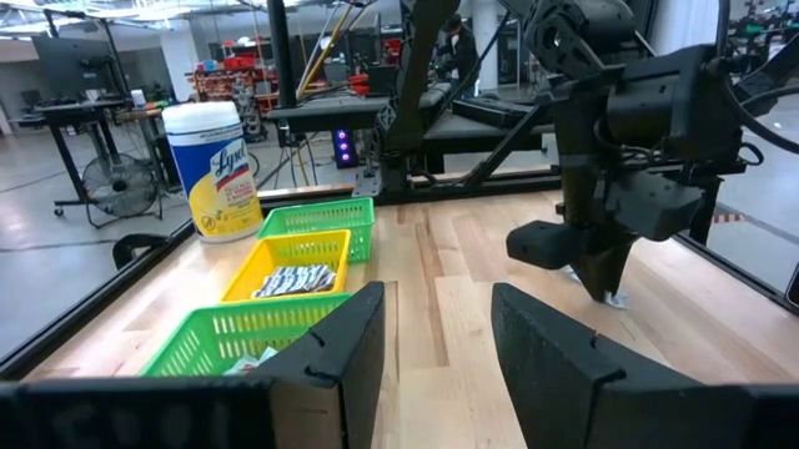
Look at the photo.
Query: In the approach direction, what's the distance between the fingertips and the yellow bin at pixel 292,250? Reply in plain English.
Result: It's 14.7 inches.
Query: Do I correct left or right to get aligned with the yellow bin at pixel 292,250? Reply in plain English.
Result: Confirmed: left.
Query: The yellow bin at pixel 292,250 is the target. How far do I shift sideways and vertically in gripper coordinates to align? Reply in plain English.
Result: Move the gripper 5.9 inches to the left and 5.7 inches down.
